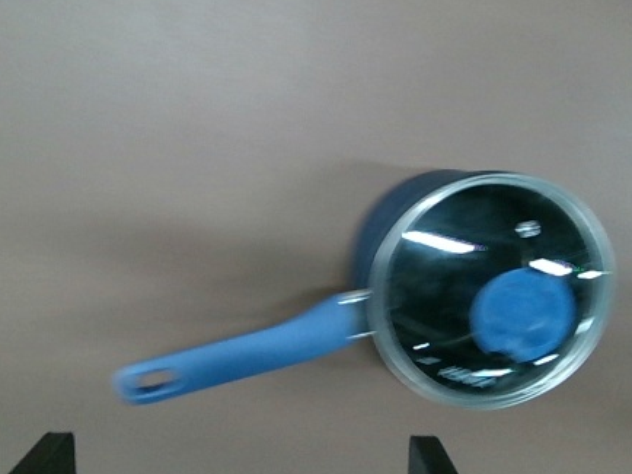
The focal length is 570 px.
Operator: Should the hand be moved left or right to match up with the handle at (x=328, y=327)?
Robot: right
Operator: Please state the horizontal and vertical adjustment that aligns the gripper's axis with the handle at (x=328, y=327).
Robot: 4.4cm right, then 2.4cm down
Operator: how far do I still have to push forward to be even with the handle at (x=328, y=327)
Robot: 22.8cm
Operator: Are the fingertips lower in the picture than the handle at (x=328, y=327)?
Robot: yes
